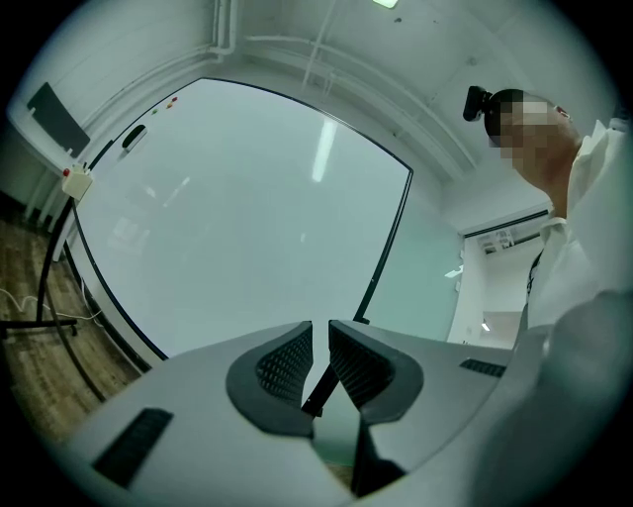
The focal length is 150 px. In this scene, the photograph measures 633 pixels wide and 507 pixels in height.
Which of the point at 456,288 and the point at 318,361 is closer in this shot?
the point at 318,361

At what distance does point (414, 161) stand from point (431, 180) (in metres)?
0.355

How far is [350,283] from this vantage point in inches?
14.41

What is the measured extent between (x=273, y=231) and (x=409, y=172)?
54.7 centimetres

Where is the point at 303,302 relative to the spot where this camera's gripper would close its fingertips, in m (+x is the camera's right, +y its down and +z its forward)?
(-0.043, 0.062, 0.218)

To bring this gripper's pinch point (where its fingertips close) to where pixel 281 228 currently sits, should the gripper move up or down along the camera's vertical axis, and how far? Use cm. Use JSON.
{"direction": "up", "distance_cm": 11.0}

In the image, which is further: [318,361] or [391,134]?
[391,134]

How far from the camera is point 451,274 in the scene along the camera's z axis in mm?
1090

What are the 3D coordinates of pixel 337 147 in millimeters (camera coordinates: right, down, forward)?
(66, -360, 449)

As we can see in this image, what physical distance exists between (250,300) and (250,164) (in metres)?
0.351

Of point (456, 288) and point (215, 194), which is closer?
point (215, 194)

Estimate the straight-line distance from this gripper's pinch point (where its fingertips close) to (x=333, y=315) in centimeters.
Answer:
25.2

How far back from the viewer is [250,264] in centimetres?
31.3

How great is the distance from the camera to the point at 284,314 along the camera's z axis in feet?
1.024

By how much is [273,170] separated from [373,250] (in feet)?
1.153

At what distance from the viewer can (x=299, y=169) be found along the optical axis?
0.390 meters

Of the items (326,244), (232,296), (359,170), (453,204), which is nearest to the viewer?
(232,296)

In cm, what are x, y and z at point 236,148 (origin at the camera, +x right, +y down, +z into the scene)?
(-23.9, -30.5, 35.5)

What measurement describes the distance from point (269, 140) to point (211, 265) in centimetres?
39.9

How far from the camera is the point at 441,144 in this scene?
4.378 feet

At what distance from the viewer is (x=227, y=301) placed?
286mm

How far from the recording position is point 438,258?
3.655ft

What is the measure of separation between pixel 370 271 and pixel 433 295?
1.074m

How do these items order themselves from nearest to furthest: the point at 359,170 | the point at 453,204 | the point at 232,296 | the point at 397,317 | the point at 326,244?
the point at 232,296 < the point at 326,244 < the point at 359,170 < the point at 397,317 < the point at 453,204

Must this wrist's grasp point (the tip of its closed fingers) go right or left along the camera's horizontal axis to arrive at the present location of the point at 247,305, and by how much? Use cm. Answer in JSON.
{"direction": "left", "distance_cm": 16.1}

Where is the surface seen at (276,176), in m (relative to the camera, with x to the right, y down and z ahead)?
(-0.112, -0.202, 0.368)

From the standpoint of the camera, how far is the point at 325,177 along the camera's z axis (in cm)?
40.7
